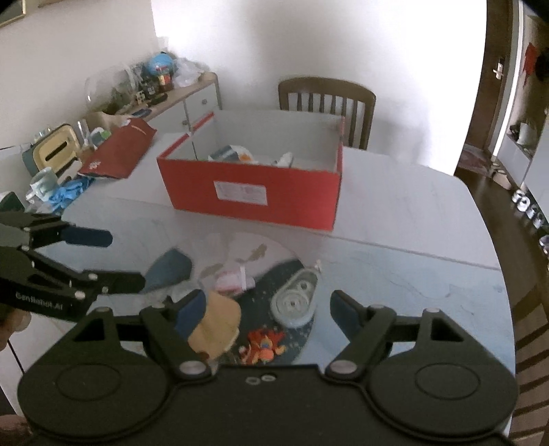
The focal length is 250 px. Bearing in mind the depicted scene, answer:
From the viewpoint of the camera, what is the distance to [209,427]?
38 mm

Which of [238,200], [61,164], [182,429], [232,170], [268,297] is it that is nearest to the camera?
[182,429]

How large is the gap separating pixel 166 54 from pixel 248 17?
476 millimetres

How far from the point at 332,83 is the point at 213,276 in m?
1.029

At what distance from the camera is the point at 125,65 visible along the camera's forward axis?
0.832 m

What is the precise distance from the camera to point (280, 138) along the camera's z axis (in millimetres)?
504

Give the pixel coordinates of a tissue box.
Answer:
(51, 150)

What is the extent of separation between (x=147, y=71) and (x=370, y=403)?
1435 mm

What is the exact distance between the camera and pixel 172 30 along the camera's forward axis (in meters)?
0.961

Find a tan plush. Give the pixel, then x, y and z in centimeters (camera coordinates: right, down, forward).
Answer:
(216,322), at (-5.2, 8.9, 24.3)

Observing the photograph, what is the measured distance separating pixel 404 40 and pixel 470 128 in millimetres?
2148

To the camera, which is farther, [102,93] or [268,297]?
[102,93]

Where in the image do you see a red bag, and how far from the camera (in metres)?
(120,154), 0.563 metres

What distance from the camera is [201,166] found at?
0.346 meters

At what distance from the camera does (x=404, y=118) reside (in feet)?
3.256

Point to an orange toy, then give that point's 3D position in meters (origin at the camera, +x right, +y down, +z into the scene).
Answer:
(263, 345), at (-0.006, 0.117, 0.253)

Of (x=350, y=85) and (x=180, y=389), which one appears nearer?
(x=180, y=389)

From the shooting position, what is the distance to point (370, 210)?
408 mm

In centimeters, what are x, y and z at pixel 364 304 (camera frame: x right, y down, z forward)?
(11.9, 8.7, 29.4)

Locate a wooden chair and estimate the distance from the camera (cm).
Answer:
(327, 87), 99.3 cm

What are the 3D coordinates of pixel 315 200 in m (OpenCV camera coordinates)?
(0.064, -0.046, 0.341)

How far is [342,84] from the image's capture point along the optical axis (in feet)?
3.136

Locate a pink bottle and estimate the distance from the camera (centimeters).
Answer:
(233,280), 30.2 centimeters
